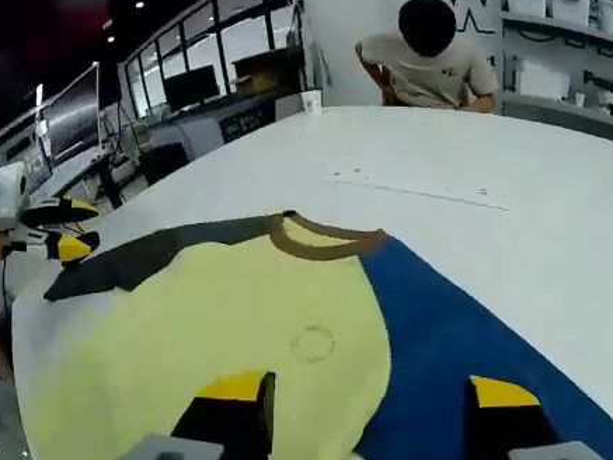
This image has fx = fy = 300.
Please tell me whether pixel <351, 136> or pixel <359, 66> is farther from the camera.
Pixel <359, 66>.

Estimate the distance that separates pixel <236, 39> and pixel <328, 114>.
3625 mm.

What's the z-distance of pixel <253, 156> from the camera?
666 mm.

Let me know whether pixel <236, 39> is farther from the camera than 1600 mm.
Yes.

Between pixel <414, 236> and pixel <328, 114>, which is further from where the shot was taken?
Pixel <328, 114>.

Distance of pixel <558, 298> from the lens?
182 mm.

